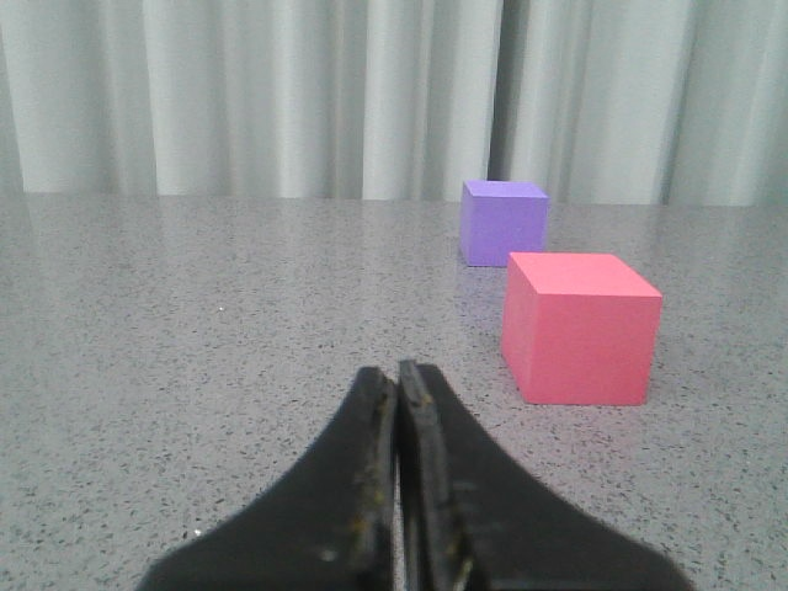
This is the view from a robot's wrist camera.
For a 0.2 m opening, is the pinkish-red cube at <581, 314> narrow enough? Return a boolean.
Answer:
True
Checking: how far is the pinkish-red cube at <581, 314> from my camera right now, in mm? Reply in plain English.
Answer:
The distance from the camera to the pinkish-red cube at <581, 314> is 289 mm.
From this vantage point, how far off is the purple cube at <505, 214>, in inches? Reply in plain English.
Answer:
The purple cube at <505, 214> appears at a camera distance of 19.0 in.
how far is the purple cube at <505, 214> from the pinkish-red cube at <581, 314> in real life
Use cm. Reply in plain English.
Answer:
The real-world distance between the pinkish-red cube at <581, 314> and the purple cube at <505, 214> is approximately 20.5 cm.
